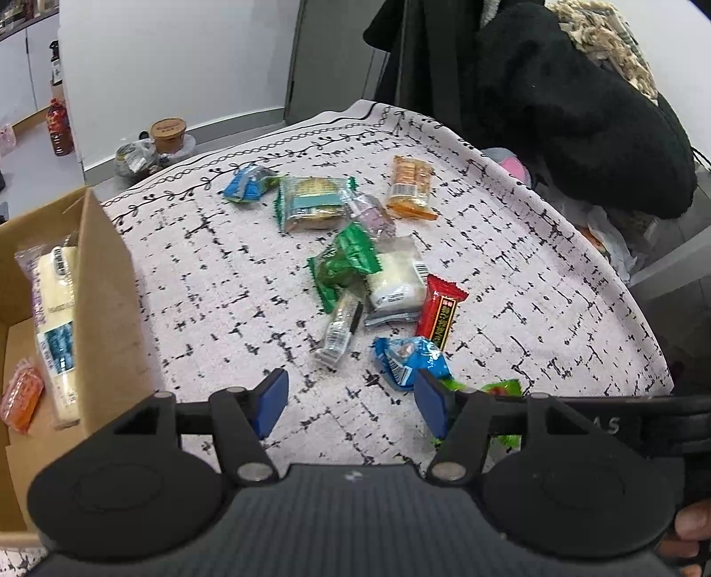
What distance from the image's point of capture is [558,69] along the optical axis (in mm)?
289

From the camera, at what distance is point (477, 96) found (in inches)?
14.15

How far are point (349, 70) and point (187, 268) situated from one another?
108.0cm

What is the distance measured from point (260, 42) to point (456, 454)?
4.762ft

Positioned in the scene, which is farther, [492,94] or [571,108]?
[492,94]

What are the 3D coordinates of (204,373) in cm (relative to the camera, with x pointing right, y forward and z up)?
(-10.0, 20.4, -5.3)

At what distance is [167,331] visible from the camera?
215mm

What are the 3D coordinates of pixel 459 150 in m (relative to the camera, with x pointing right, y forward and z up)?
(0.132, 0.365, 0.180)

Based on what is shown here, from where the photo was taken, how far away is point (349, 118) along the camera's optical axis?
44.2 centimetres

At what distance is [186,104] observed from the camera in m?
1.01

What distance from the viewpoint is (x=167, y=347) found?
208mm

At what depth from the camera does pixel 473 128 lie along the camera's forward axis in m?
0.38

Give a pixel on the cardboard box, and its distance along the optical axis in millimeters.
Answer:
(111,311), 148 millimeters

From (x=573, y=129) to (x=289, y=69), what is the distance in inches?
50.82

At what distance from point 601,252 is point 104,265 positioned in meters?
0.59

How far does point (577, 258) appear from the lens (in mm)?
297

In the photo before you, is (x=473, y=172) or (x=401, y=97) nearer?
(x=473, y=172)

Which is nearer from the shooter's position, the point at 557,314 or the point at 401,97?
the point at 557,314
